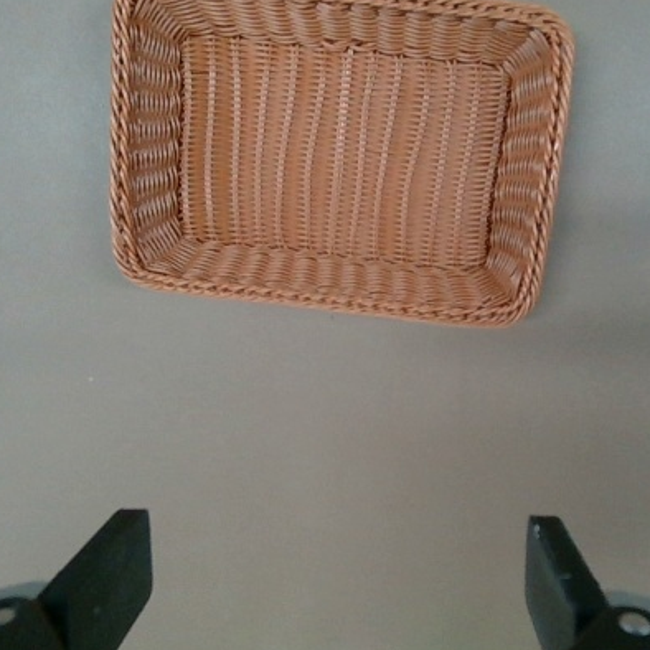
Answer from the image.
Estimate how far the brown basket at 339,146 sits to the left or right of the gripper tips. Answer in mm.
Approximately 25 millimetres to the left.
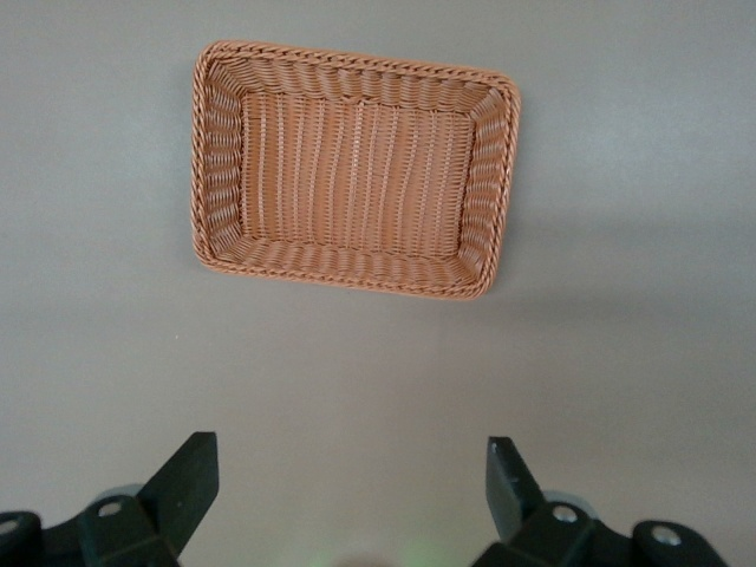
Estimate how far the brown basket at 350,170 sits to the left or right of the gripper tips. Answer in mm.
Approximately 28 millimetres to the left.
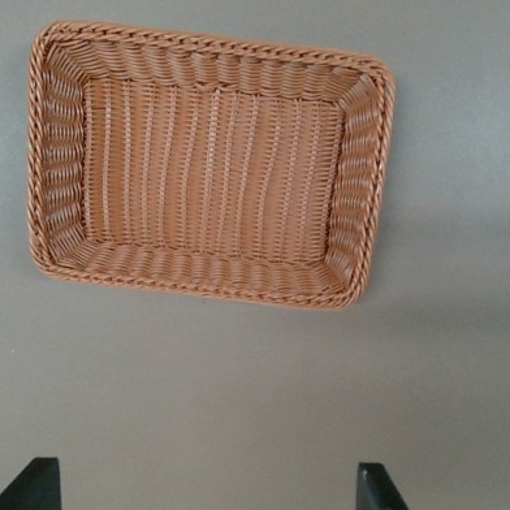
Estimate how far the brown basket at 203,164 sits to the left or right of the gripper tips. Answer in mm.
Approximately 30 millimetres to the left.
